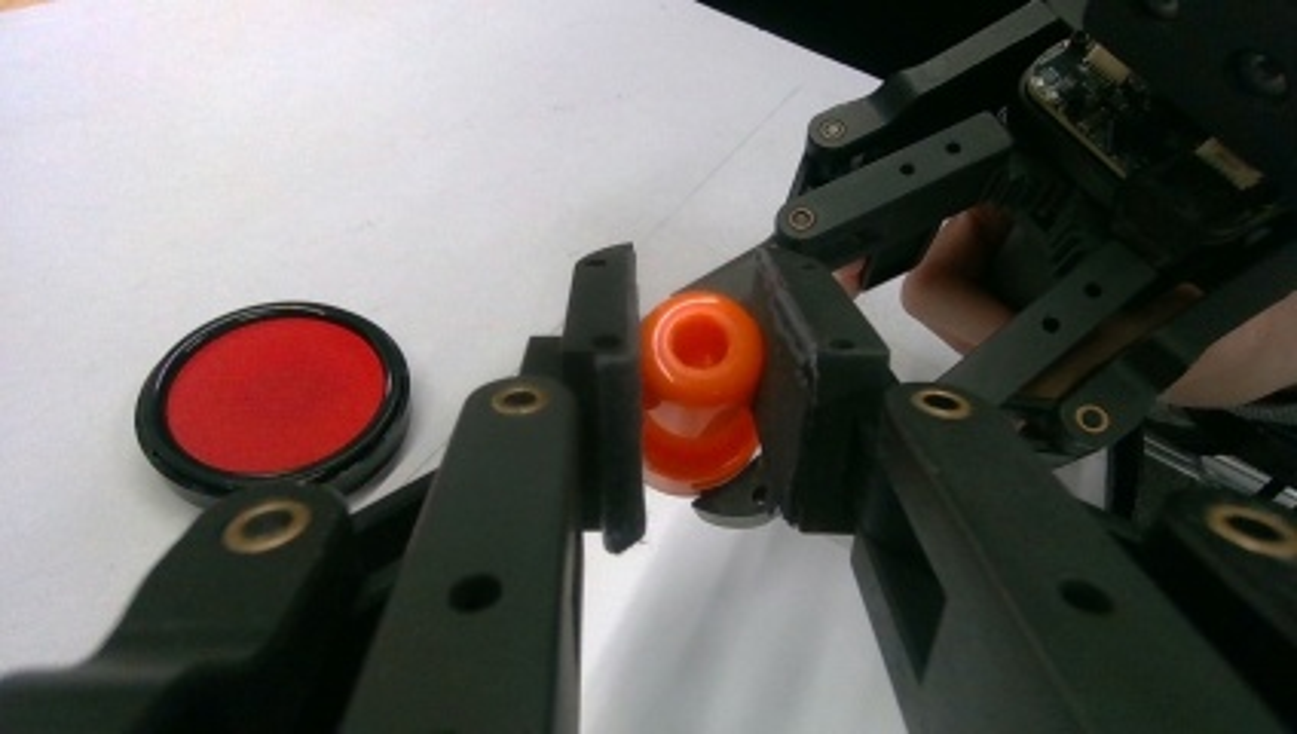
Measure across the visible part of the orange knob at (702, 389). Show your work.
Actual span ≈ 3.1 cm
Edges: (700, 291), (705, 487)
Apparent span = √((705 - 700)² + (487 - 291)²) = 196 px
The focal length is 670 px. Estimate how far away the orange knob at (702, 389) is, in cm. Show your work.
Depth = focal length · actual span / apparent span = 670 · 3.1 / 196 = 10.6 cm
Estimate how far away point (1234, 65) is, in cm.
10.5
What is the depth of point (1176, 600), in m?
0.061
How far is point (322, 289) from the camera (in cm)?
22.8
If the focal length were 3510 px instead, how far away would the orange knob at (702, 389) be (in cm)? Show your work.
Depth = focal length · actual span / apparent span = 3510 · 3.1 / 196 = 55.5 cm
